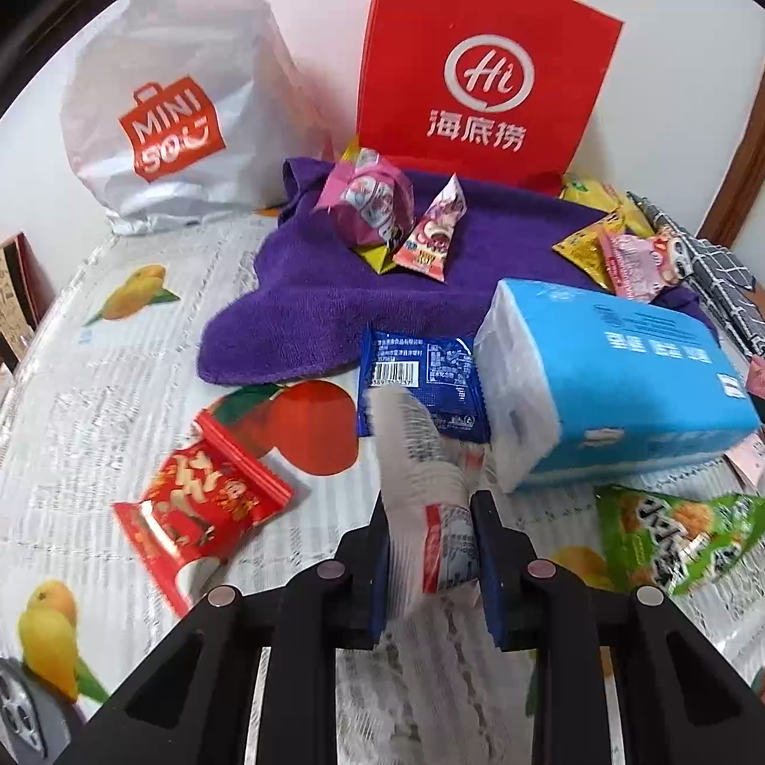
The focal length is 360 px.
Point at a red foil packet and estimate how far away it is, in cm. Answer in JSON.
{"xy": [209, 492], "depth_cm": 11.0}
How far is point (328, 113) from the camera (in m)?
0.308
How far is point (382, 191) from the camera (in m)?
0.195
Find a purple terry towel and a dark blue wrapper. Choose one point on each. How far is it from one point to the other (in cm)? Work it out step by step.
Purple terry towel: at (300, 322), depth ~ 15.5 cm
Dark blue wrapper: at (438, 370), depth ~ 16.5 cm
Gap across the image ~ 6.7 cm
Depth gap = 16.5 - 15.5 = 1.0 cm
Distance = sqrt(gap across the image**2 + depth gap**2) = sqrt(6.7**2 + 1.0**2) = 6.8 cm
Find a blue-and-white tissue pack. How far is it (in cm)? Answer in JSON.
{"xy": [595, 383], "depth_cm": 12.5}
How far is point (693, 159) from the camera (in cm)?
39.9
